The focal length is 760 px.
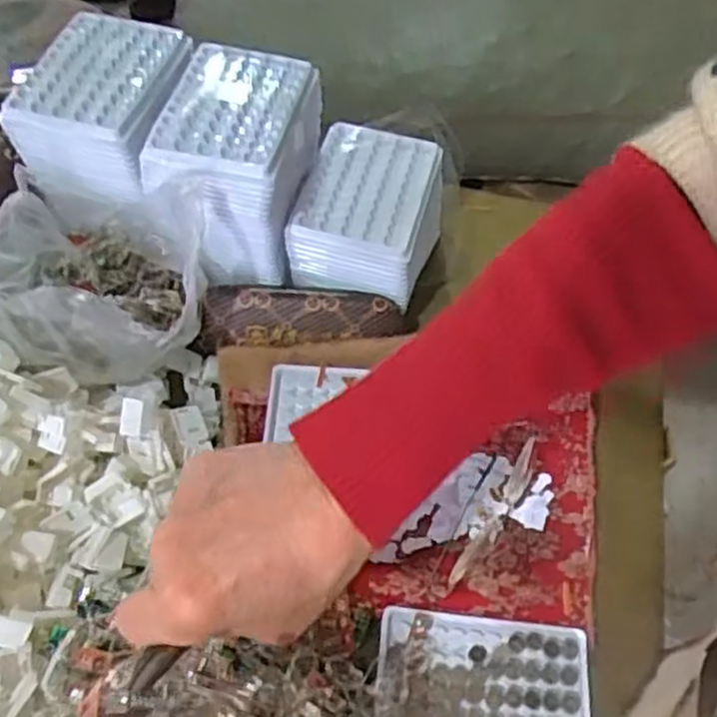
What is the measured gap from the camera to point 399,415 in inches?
11.62

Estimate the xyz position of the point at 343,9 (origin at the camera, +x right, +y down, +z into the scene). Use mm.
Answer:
(-24, -534, 1160)

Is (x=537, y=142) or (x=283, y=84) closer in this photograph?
(x=283, y=84)

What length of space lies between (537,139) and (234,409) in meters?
1.002

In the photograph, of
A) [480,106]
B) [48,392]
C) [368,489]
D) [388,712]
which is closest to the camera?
[368,489]

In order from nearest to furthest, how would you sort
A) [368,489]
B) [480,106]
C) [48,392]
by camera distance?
1. [368,489]
2. [48,392]
3. [480,106]

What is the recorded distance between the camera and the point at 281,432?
51.3 centimetres

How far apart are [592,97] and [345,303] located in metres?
0.937

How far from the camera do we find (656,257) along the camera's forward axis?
0.948 feet

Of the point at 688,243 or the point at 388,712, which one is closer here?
the point at 688,243

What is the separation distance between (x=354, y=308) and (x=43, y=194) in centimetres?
22.8

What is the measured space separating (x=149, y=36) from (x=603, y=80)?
0.993m

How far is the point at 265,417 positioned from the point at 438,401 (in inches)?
10.63

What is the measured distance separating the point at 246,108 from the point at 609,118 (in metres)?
1.003

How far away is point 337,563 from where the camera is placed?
11.27 inches

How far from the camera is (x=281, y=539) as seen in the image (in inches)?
11.13

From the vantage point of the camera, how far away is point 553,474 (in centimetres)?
54.5

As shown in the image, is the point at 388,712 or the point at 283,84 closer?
the point at 388,712

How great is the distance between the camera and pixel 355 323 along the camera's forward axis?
55.2 cm

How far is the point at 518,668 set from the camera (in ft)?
1.546

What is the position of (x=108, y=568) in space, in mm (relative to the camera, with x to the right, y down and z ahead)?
(-151, 127, 459)

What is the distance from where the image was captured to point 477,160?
138.9 cm

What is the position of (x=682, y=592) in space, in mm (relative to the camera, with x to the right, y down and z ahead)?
(527, 381, 1232)
